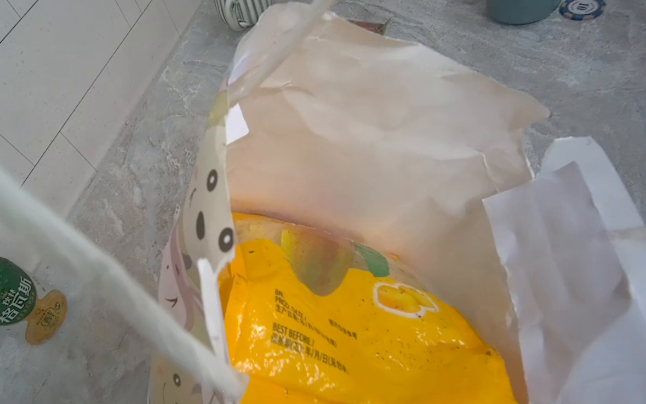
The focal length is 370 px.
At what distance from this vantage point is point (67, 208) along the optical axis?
47.9 cm

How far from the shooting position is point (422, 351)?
6.96 inches

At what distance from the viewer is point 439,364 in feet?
0.574

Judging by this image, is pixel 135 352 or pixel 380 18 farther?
pixel 380 18

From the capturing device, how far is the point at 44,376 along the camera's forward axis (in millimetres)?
347

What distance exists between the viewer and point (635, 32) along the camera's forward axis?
1.685 ft

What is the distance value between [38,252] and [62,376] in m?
0.185

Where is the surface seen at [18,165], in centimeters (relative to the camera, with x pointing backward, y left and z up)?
(-40.1, 39.7, 4.6)

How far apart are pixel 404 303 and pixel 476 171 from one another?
7.4cm

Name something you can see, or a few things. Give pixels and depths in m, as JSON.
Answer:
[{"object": "white paper gift bag", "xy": [373, 139], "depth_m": 0.215}, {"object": "glossy yellow-orange plastic packet", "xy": [361, 356], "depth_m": 0.161}]

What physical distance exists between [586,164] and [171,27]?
0.677 m

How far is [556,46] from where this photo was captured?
0.518m

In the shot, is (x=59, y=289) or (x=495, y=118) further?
(x=59, y=289)

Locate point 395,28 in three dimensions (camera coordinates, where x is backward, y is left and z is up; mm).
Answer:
(-575, -93, 229)

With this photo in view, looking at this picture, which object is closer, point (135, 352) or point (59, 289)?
point (135, 352)

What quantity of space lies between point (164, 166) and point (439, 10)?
44.0cm

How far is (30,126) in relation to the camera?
411 millimetres

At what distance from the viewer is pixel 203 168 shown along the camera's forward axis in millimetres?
104
